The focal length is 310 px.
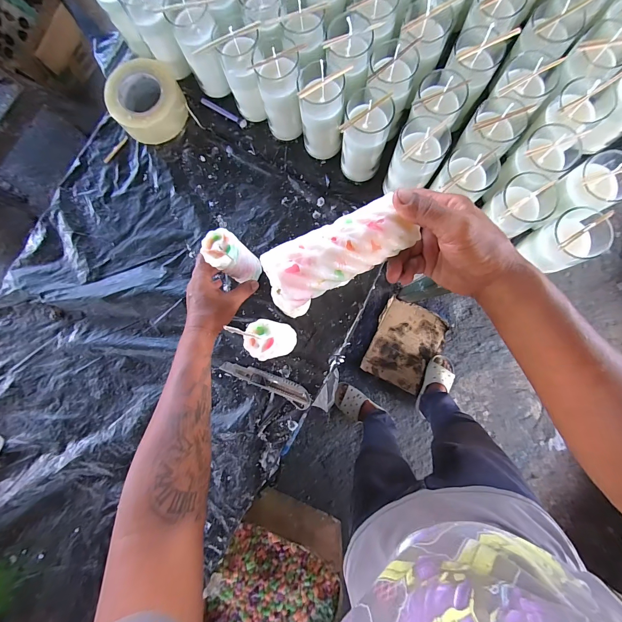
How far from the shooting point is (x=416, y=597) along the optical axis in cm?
26.4

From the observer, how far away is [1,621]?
52.3 centimetres

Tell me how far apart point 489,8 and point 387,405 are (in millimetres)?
1129

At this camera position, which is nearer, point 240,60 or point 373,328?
point 240,60

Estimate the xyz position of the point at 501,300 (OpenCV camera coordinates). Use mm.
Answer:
(163, -9, 264)

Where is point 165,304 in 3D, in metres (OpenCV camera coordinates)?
(-0.257, -0.011, 0.545)

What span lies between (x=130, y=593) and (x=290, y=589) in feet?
3.293

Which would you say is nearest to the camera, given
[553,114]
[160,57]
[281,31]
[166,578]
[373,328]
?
[166,578]

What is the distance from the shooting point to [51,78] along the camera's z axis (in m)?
1.334

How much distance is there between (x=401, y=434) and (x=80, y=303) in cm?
113.5

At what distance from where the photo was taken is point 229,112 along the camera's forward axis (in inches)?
22.38

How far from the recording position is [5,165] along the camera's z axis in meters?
1.303

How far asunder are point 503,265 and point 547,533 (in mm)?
446

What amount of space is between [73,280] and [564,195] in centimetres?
80.2

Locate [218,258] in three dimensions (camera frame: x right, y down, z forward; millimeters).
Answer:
(-128, -73, 426)

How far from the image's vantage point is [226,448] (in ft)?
1.712

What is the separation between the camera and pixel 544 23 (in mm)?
424

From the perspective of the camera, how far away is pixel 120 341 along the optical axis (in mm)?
551

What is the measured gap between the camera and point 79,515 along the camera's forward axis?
0.532m

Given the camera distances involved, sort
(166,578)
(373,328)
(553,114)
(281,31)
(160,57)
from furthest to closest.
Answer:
(373,328) > (160,57) > (281,31) > (553,114) > (166,578)

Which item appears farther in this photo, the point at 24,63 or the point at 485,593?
the point at 24,63

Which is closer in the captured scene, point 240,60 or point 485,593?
point 485,593

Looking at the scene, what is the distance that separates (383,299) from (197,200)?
860mm
